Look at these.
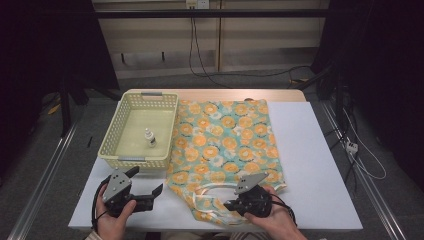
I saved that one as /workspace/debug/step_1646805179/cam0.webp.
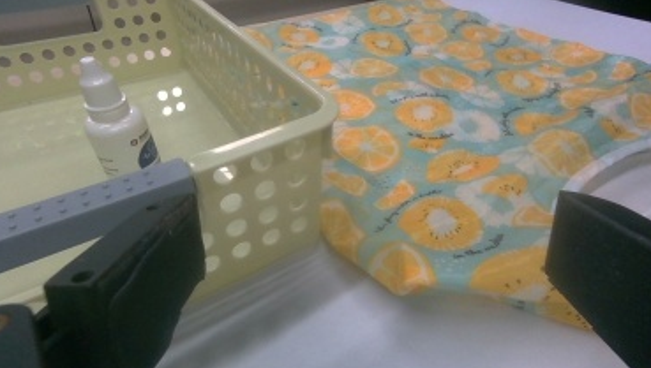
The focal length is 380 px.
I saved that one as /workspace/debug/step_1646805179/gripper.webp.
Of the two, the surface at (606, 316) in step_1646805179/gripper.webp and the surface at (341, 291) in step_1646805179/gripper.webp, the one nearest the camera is the surface at (606, 316) in step_1646805179/gripper.webp.
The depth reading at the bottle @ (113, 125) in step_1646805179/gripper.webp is 200 mm.
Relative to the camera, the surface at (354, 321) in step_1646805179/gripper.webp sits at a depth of 170 mm.
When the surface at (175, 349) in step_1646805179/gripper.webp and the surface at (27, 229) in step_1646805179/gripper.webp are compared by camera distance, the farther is the surface at (175, 349) in step_1646805179/gripper.webp.
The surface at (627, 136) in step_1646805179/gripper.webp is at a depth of 263 mm.
